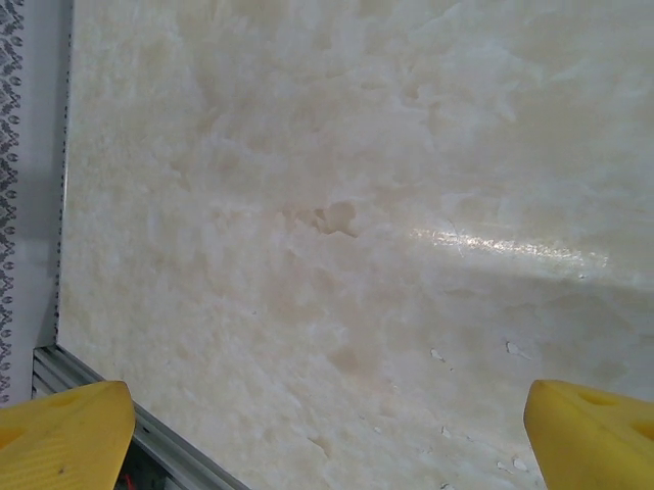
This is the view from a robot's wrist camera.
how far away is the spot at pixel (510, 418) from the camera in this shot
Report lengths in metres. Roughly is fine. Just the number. 0.25
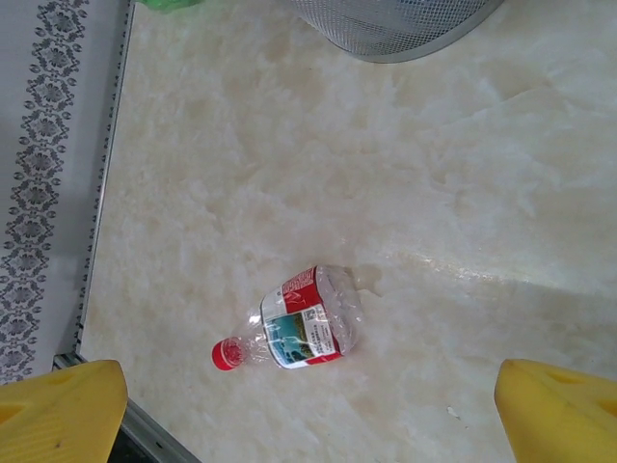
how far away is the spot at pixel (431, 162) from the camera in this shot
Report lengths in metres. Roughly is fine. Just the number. 0.32
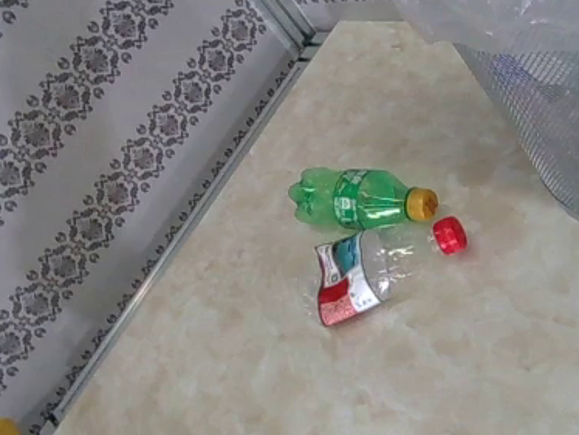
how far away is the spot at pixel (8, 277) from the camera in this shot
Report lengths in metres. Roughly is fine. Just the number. 0.78
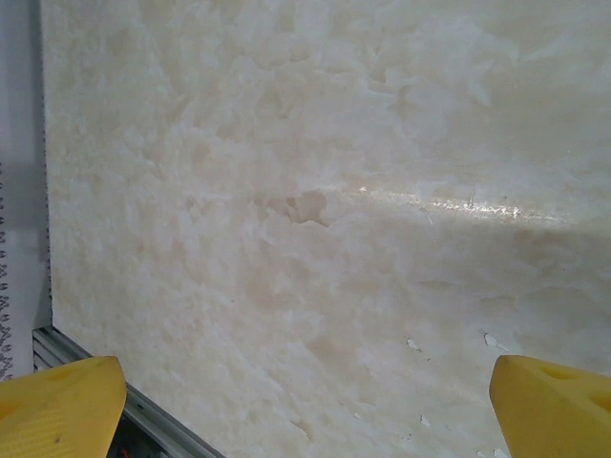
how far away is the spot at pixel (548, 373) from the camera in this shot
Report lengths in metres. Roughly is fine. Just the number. 0.08
